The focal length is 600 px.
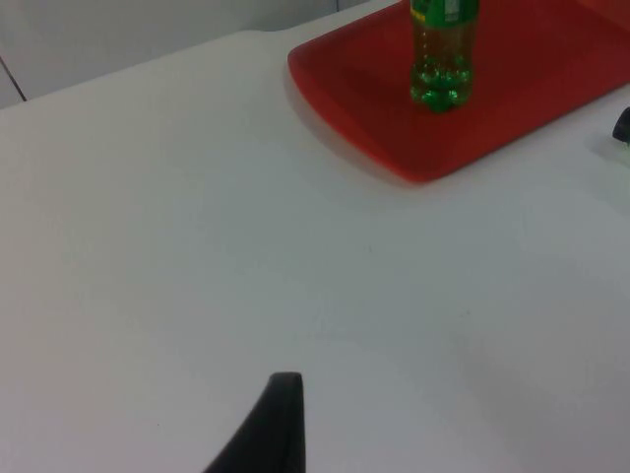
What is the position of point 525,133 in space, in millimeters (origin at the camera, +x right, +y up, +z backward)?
(195, 107, -574)

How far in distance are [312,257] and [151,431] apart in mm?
184

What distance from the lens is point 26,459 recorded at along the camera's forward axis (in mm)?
422

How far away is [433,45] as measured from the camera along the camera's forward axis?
551mm

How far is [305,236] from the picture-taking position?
52.5 centimetres

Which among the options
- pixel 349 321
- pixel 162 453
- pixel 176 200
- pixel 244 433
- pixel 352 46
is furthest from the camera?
pixel 352 46

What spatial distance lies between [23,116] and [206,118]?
8.44 inches

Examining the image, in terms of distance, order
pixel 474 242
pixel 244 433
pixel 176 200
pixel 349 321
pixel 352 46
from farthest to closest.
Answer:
pixel 352 46
pixel 176 200
pixel 474 242
pixel 349 321
pixel 244 433

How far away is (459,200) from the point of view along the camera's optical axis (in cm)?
53.2

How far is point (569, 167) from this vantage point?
54.3 centimetres

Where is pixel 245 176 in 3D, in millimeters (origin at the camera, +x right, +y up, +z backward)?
(-71, 68, -581)

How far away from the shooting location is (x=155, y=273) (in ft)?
1.694

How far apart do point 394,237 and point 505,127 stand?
6.60 inches

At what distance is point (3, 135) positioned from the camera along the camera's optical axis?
26.16 inches

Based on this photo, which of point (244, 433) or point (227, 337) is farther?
point (227, 337)

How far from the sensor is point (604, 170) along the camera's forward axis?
53.6cm

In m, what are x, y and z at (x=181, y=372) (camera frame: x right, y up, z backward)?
(-0.102, -0.094, -0.452)

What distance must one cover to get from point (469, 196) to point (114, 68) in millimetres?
446

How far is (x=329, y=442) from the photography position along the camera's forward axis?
40.6 centimetres

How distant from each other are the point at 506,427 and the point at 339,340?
13.0cm

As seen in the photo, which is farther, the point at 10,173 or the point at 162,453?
the point at 10,173

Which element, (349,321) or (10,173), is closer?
(349,321)

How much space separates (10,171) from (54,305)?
0.197m
